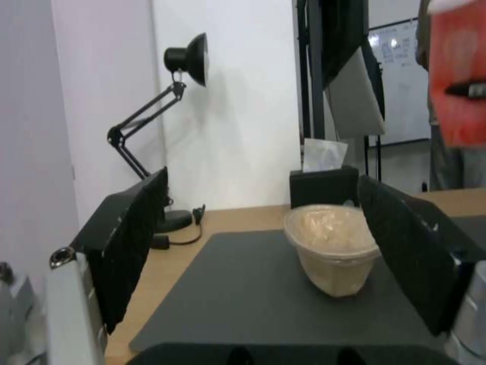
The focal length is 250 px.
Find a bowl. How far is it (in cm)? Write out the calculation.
Location: (331, 237)
Edges: (315, 205), (358, 291)
Apparent span = √((358 − 315)² + (291 − 205)²) = 96 px
Real span ≈ 16.6 cm
Distance from the camera = focal length × real span ÷ apparent span = 250 × 16.6 ÷ 96 = 43.2 cm
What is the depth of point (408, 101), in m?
2.526
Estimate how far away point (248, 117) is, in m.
0.921
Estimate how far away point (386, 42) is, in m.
2.520
